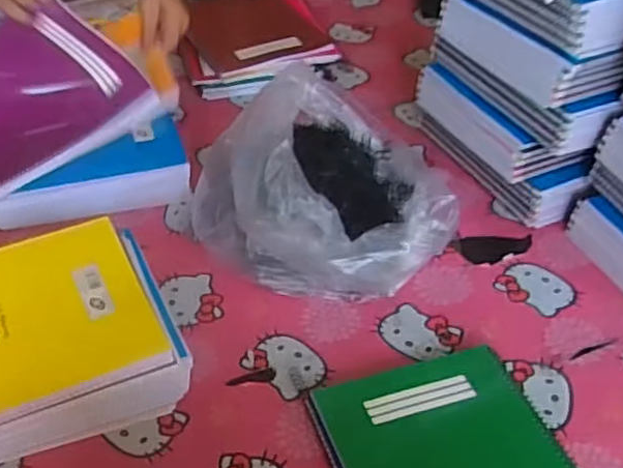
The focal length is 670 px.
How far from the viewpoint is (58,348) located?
1.983 feet

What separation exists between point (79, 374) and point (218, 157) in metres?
0.329

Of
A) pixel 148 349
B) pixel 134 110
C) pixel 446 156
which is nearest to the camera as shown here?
pixel 148 349

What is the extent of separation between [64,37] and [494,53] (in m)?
0.520

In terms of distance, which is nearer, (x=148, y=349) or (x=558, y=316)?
(x=148, y=349)

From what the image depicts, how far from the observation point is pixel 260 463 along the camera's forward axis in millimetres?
628

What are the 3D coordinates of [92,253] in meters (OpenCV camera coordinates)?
(-0.232, 0.020, 0.681)

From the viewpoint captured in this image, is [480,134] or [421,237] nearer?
[421,237]

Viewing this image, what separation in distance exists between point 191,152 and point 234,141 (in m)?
0.214

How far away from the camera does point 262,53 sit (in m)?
1.131

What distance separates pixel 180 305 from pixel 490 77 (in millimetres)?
479

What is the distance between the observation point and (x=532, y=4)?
77.9 cm

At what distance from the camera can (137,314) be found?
2.084ft

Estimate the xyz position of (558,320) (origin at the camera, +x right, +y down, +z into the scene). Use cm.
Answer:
(28.0, 10.1, 80.1)

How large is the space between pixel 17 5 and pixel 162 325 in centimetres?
42.8

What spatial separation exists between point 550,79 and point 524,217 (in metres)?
0.196

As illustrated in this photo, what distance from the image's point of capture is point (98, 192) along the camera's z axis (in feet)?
2.802

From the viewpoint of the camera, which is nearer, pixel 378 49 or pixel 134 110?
pixel 134 110

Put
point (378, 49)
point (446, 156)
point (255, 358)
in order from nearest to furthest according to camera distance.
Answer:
point (255, 358), point (446, 156), point (378, 49)

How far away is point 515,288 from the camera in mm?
833

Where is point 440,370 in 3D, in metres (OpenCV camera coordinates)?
(0.134, 0.145, 0.715)

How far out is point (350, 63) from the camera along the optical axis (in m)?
1.225

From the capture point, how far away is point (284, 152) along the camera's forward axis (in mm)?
705
